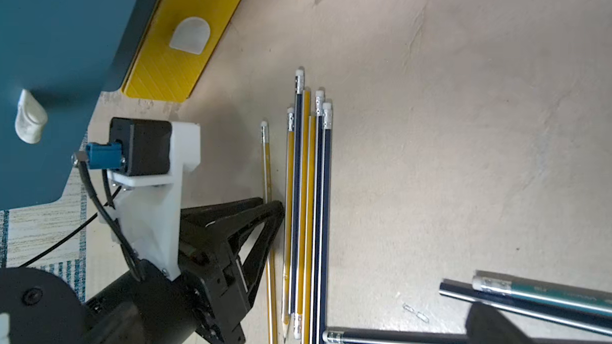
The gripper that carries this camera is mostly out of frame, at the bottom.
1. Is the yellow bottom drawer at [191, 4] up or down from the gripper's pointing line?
up
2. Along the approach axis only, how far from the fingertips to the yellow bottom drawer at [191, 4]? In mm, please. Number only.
272
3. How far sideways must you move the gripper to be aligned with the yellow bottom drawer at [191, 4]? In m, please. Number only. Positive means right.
-0.108
